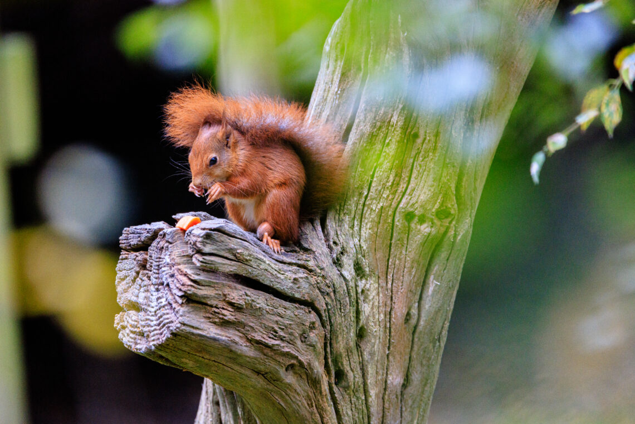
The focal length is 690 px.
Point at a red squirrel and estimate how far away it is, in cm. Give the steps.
Position in the image: (257, 159)
Endpoints: (167, 103), (332, 203)
Apparent size = sqrt((332 - 167)**2 + (203 - 103)**2) = 193 px
Actual size ~ 20.0 cm
Distance from the camera = focal length * actual size / apparent size = 690 * 20.0 / 193 = 71.5 cm
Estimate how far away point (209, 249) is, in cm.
54.7
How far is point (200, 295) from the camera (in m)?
0.533
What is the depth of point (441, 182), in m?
0.681
